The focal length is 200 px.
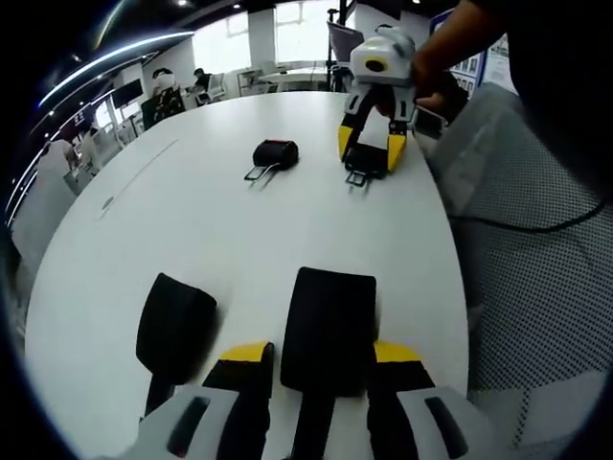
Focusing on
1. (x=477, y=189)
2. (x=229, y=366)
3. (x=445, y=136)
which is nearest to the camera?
(x=229, y=366)

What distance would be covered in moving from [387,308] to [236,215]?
0.169 metres

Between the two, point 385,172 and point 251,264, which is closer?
point 251,264

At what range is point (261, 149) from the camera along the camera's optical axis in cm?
23.7

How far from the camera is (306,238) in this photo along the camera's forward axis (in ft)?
0.589

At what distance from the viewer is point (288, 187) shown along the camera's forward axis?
225 mm

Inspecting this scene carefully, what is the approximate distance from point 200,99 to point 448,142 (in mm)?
4562

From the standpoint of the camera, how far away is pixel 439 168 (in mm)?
252

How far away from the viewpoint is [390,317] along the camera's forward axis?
0.134 m

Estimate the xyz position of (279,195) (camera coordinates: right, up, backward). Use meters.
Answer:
(-0.040, 0.054, -0.217)

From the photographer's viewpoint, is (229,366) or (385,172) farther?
(385,172)

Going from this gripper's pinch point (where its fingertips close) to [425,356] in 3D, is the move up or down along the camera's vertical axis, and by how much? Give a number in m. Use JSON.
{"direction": "down", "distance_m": 0.023}

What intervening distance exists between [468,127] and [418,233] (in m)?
0.182

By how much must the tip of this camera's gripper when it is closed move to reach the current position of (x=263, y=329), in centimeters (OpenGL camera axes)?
(-4.0, -0.2, -1.6)

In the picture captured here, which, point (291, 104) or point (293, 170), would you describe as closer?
point (293, 170)

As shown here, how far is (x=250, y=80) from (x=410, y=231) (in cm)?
522.7

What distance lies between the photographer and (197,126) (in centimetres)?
44.6

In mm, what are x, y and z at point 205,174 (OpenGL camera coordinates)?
(-163, 103, -257)

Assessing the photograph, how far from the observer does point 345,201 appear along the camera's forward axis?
20.9 centimetres

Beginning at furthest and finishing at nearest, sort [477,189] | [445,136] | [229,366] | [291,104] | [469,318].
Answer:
1. [291,104]
2. [445,136]
3. [477,189]
4. [469,318]
5. [229,366]

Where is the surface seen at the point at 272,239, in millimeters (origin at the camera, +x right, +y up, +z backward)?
(-38, 4, -180)

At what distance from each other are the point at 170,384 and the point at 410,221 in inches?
10.05

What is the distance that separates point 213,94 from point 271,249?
474.7 centimetres

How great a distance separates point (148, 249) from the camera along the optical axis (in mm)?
175

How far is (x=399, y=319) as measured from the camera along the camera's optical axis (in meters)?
0.133

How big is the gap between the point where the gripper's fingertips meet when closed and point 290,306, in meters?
0.028

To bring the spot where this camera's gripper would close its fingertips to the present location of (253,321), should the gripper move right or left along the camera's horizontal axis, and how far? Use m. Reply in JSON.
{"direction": "left", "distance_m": 0.048}
